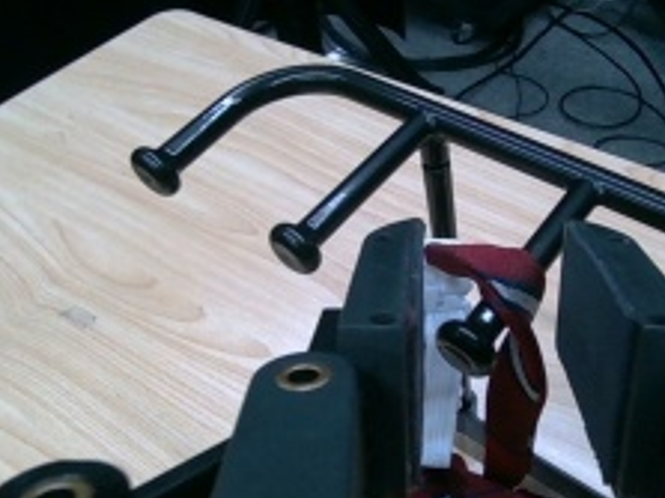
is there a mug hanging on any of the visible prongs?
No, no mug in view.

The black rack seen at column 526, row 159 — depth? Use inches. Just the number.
6

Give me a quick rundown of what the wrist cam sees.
A black tubular metal rack with knob-ended prongs stands on a light wood-grain tabletop, with a red, white and dark strip of fabric hanging by one prong. Dark gripper jaws are in the foreground on either side of the fabric. Loose black cables lie on the floor behind the table.

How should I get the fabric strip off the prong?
Grip the fabric gently and ease it out past the knobbed end so it doesn't snag or pull the rack over.

